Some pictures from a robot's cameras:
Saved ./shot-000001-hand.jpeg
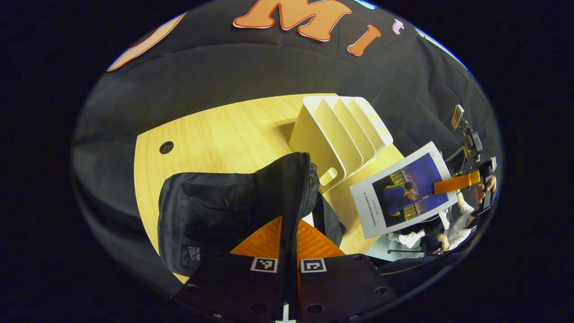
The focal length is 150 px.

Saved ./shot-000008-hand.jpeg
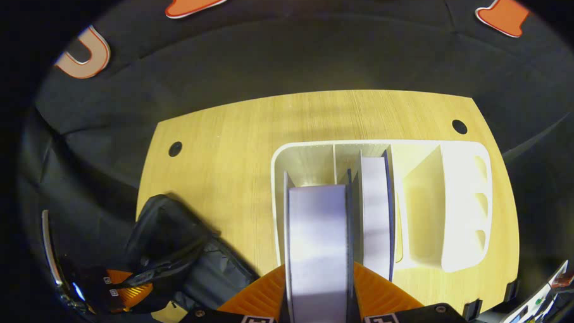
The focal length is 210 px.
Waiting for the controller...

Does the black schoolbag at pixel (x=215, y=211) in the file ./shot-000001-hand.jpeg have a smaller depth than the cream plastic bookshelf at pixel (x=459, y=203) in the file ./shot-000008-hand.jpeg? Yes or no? No
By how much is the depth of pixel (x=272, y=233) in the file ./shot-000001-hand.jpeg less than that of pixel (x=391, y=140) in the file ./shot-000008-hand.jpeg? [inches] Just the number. 5
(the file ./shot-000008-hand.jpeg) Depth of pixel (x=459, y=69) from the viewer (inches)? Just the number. 11
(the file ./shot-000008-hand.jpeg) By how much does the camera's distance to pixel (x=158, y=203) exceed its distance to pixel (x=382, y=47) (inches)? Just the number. 4
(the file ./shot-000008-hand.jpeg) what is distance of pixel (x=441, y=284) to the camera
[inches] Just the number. 10
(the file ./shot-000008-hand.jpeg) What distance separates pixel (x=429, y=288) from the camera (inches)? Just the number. 10
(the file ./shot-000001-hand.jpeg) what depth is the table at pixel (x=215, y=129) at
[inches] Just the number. 18
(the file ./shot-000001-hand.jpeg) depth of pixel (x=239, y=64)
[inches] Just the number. 14
